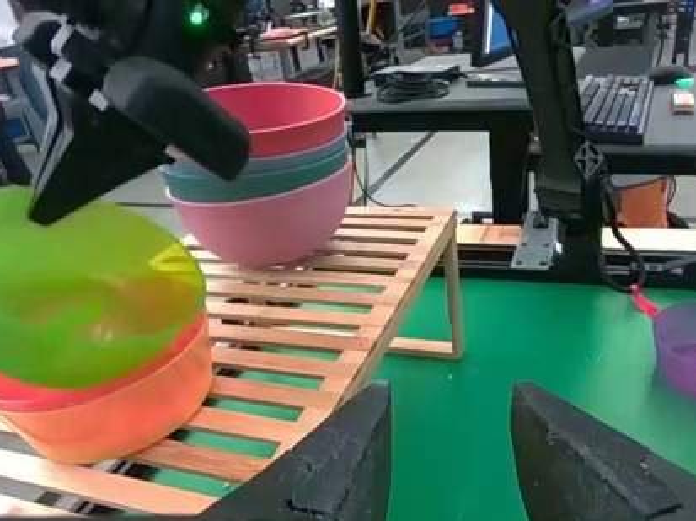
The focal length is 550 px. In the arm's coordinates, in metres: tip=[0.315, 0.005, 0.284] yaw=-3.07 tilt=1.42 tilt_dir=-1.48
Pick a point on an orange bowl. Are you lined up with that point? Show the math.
Orange bowl: at (95, 405)
Where the gripper would land if lowered vertically: below the picture
Offset right in the picture ≈ -0.160 m
Offset up in the picture ≈ 0.109 m
Picture right, in the arm's axes = (cos(yaw), sin(yaw)) = (cos(-3.07), sin(-3.07)) = (-0.997, -0.072)
Picture up, in the arm's axes = (-sin(yaw), cos(yaw)) = (0.072, -0.997)
Move = offset right × picture right + offset up × picture up = -0.160 × (-0.997, -0.072) + 0.109 × (0.072, -0.997) = (0.167, -0.097) m
Goal = tip + move = (0.315, 0.005) + (0.167, -0.097) = (0.482, -0.092) m
Distance to move = √(0.167² + (-0.097)²) = 0.193 m
Lined up (within 0.02 m)? 0.193 ≥ 0.02, so no
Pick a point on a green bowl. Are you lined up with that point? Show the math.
Green bowl: at (59, 277)
Where the gripper would land if lowered vertically: below the picture
Offset right in the picture ≈ -0.184 m
Offset up in the picture ≈ 0.154 m
Picture right, in the arm's axes = (cos(yaw), sin(yaw)) = (cos(-3.07), sin(-3.07)) = (-0.997, -0.072)
Picture up, in the arm's axes = (-sin(yaw), cos(yaw)) = (0.072, -0.997)
Move = offset right × picture right + offset up × picture up = -0.184 × (-0.997, -0.072) + 0.154 × (0.072, -0.997) = (0.195, -0.140) m
Goal = tip + move = (0.315, 0.005) + (0.195, -0.140) = (0.510, -0.135) m
Distance to move = √(0.195² + (-0.140)²) = 0.240 m
Lined up (within 0.02 m)? 0.240 ≥ 0.02, so no
